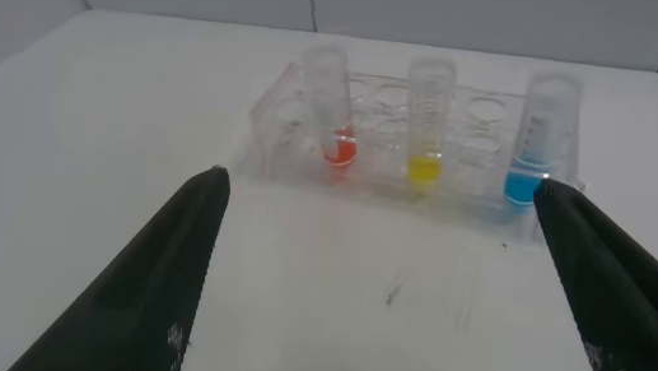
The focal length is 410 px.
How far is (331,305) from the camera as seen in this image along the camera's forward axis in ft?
0.96

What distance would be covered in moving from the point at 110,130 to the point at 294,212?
0.843 feet

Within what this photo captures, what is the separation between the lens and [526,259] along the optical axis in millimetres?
298

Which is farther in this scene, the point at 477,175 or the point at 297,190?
the point at 297,190

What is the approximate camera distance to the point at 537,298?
0.905 ft

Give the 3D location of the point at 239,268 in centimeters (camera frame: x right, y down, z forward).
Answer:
(-7.0, 6.5, 32.5)

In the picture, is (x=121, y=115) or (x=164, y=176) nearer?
(x=164, y=176)

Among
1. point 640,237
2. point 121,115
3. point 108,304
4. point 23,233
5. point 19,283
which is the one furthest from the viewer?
point 121,115

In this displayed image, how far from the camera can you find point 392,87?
1.521 ft

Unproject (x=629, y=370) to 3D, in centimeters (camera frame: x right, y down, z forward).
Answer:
(5.8, 3.6, 7.5)

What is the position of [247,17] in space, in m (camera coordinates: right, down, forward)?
(-0.111, -0.230, 0.583)

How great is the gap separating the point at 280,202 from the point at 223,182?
24.9 cm

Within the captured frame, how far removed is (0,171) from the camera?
44.4 cm

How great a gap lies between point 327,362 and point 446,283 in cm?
10.0

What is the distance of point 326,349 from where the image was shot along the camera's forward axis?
27.1 centimetres

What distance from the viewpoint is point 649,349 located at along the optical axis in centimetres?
7.0

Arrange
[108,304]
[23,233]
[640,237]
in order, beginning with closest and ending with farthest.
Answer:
[108,304], [640,237], [23,233]

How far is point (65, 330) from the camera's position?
7.1cm

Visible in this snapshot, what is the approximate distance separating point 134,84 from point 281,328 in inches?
15.47

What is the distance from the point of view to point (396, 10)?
0.49 metres

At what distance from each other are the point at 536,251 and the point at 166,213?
283 millimetres

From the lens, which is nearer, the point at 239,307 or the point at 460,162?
the point at 239,307

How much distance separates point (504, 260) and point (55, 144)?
1.546 feet
